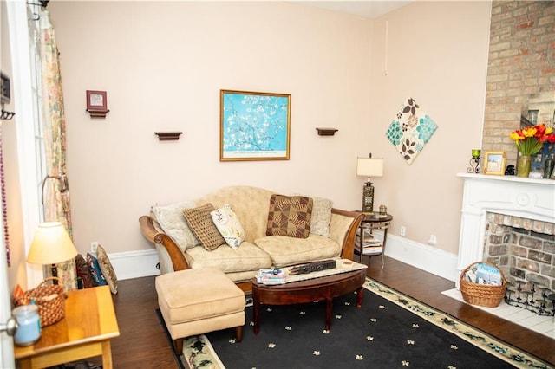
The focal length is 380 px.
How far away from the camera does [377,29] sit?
517cm

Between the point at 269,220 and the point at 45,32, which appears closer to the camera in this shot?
the point at 45,32

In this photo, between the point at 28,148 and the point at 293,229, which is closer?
the point at 28,148

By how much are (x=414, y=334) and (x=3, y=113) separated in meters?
3.06

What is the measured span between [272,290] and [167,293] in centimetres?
78

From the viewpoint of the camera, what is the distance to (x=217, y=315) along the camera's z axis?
8.84 ft

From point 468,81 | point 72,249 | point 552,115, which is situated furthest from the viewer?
point 468,81

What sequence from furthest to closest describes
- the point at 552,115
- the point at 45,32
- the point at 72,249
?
the point at 552,115, the point at 45,32, the point at 72,249

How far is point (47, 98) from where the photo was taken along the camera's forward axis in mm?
2688

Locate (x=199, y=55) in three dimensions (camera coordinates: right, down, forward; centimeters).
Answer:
(-87, -145, 424)

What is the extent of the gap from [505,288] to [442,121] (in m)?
1.90

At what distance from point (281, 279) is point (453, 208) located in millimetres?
2357

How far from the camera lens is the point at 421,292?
3832 mm

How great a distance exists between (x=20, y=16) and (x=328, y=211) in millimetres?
3264

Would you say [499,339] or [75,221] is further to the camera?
[75,221]

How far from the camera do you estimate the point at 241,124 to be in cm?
452

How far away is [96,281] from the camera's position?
3.63m

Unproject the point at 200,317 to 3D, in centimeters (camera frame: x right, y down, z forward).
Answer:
(-54, 93, 264)

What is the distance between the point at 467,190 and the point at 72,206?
402cm

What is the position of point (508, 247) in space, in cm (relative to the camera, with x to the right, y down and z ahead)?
(230, 63, 375)

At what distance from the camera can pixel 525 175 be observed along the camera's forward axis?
3.38 meters

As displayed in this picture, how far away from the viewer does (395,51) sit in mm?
4922

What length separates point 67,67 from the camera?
3688mm
